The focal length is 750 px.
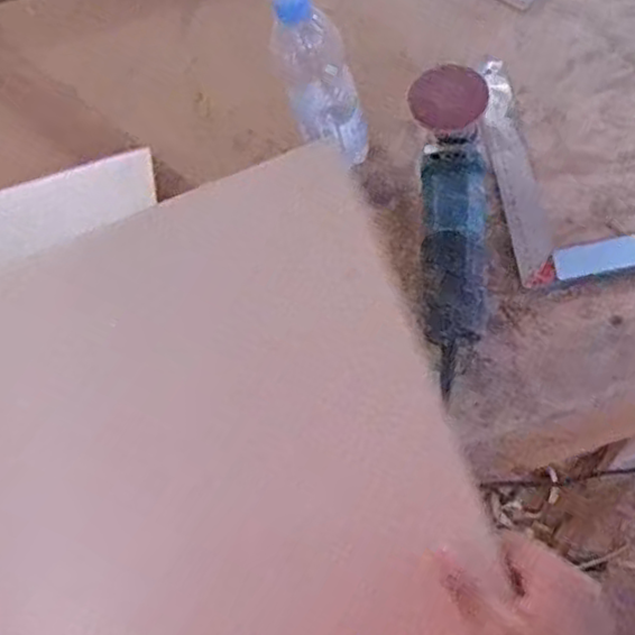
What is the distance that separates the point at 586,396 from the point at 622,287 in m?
0.114

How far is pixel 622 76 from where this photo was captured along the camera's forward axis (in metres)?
0.795

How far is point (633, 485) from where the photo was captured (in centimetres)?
135.3

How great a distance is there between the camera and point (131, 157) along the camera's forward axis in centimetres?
81.9

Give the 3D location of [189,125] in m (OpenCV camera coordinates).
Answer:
(-0.152, -0.240, 0.939)

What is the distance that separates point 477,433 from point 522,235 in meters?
0.206

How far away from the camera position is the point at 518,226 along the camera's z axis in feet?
2.443

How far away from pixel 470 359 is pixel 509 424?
7.1cm

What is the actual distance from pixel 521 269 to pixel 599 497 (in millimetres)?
805

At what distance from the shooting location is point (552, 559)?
1.572 ft

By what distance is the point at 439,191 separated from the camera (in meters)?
0.722

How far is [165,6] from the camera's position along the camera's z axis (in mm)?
980

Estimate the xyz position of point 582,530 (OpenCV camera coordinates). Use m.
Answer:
(0.495, 0.389, 1.371)

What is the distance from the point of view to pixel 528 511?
4.557 ft

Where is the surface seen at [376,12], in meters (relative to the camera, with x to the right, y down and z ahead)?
(0.075, -0.383, 0.901)

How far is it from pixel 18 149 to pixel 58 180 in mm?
329

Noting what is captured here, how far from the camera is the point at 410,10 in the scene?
889 mm
